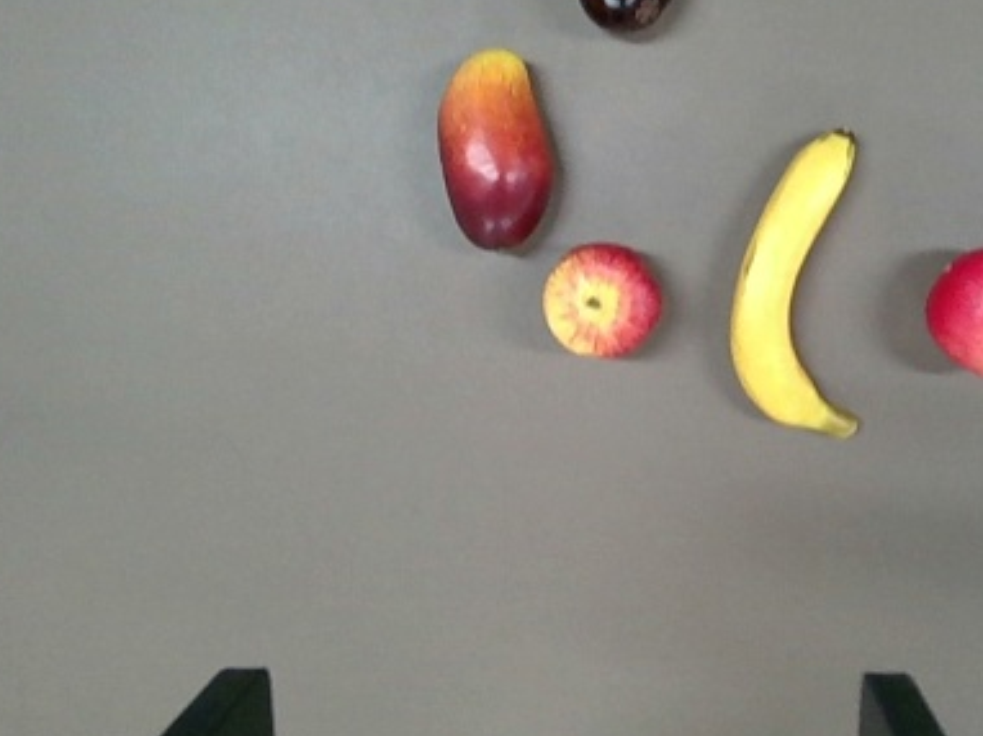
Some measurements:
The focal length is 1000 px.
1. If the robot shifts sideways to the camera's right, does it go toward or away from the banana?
Toward.
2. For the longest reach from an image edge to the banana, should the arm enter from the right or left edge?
Left.
